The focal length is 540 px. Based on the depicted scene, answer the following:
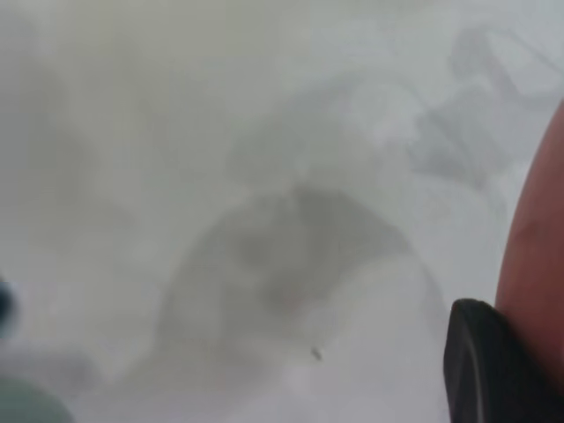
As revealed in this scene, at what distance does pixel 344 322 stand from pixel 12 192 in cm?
20.0

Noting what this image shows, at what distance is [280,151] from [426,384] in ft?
0.59

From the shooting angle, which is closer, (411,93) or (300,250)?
(300,250)

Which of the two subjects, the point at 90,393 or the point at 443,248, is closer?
the point at 90,393

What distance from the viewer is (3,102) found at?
275 mm

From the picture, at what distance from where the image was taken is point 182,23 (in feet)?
1.11

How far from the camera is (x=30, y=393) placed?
24.9 cm

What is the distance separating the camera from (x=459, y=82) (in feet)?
1.50

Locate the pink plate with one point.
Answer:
[538,256]

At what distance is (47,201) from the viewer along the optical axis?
0.27m

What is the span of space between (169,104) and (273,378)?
170 mm

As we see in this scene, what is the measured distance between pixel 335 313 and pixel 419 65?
0.732 ft

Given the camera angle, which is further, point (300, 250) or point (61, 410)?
point (300, 250)

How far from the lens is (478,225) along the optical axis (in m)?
0.42

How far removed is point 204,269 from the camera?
304mm

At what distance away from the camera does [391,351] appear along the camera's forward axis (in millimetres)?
350

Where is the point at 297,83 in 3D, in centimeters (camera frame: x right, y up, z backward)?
(0.6, 9.3, -37.2)

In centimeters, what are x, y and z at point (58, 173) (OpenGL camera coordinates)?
(-11.8, 2.3, -27.9)
